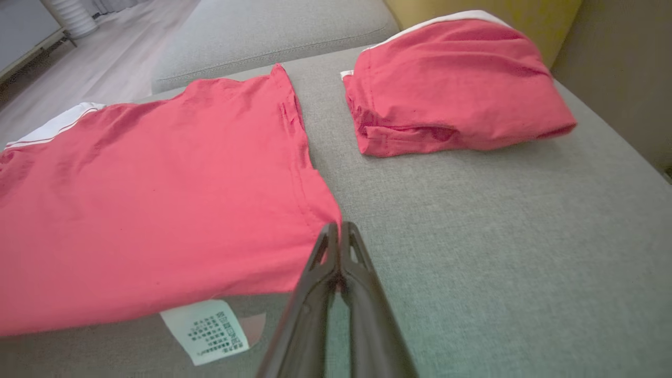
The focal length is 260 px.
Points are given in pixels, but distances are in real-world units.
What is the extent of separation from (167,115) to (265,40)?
31.5cm

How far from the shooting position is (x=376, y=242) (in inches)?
7.08

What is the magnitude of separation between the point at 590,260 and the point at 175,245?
26.7 centimetres

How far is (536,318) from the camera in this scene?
0.145 meters

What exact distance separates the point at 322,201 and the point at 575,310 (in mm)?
162

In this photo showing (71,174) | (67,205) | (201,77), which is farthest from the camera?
(201,77)

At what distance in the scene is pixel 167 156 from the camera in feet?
0.797

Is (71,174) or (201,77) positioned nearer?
(71,174)

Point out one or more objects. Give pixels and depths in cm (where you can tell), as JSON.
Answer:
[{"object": "white care label", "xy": [208, 327]}, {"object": "garment", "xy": [158, 199], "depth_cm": 20.6}]

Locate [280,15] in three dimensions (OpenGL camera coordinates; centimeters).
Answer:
(-11.7, 40.9, -53.4)

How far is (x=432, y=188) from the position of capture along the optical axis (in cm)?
19.8

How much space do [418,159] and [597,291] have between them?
0.471 feet

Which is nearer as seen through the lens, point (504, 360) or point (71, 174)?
point (504, 360)

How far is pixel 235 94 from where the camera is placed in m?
0.296

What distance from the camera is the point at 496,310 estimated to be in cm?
15.0

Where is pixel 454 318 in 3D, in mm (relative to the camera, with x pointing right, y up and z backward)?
(70, -64, -150)

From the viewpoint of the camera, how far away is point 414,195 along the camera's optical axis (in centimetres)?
19.6

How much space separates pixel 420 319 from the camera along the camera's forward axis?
5.99 inches
